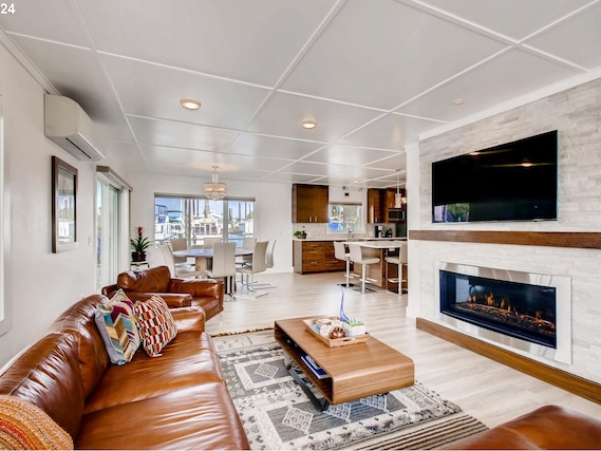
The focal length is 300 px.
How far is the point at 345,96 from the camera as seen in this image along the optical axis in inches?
104

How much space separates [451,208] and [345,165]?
2572 millimetres

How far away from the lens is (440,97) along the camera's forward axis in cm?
265

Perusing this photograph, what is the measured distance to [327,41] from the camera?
1.86 m

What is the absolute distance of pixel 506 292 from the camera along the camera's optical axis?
9.48 feet

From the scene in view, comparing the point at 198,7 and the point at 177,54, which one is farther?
the point at 177,54

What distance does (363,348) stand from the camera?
7.36 feet

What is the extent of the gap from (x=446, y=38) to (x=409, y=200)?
248 centimetres

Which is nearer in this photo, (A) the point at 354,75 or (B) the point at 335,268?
(A) the point at 354,75

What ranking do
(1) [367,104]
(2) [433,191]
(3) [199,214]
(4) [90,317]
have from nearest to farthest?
(4) [90,317]
(1) [367,104]
(2) [433,191]
(3) [199,214]

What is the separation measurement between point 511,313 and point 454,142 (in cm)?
189

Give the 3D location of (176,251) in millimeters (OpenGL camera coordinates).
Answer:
(-2336, -500, -5720)

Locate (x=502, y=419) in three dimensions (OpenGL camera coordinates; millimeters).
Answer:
(1331, -1280, -1953)

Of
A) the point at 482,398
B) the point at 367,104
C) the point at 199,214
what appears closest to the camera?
the point at 482,398

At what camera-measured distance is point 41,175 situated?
2418 millimetres

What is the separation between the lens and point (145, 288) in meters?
3.36

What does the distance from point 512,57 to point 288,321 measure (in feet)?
9.02

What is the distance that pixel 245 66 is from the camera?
2157 mm

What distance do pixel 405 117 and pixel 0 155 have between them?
3.29 metres

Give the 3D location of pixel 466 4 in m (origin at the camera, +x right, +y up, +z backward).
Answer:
(0.86, 1.14, -1.53)

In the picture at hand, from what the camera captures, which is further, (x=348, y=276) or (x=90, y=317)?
(x=348, y=276)

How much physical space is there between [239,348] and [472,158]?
314cm

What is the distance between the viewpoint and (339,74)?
226cm
